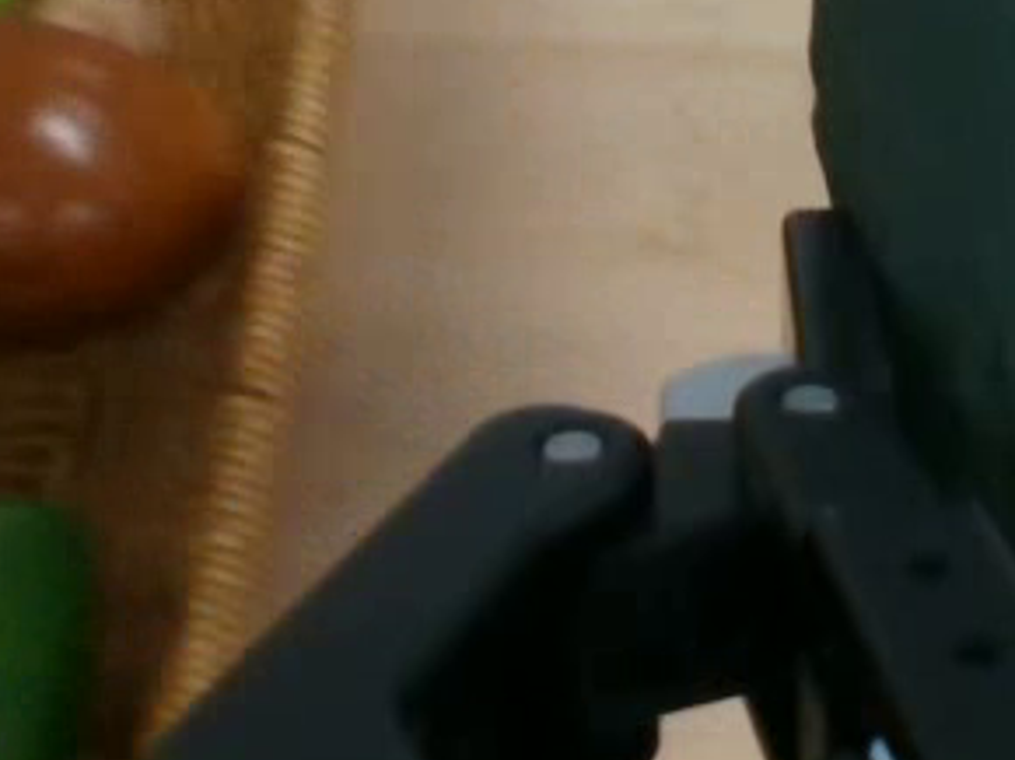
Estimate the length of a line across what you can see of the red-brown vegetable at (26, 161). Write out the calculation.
Real size: about 6.0 cm
Edges: (26, 19), (26, 337)
Apparent size = 337 - 19 = 318 px
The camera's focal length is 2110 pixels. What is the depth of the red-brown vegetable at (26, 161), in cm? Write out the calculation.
Distance = focal length * real size / apparent size = 2110 * 6.0 / 318 = 39.8 cm
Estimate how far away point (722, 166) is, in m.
0.446
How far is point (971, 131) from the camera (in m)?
0.173
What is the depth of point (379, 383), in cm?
42.5
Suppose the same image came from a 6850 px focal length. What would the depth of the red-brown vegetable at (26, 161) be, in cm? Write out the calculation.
Distance = focal length * real size / apparent size = 6850 * 6.0 / 318 = 129.2 cm
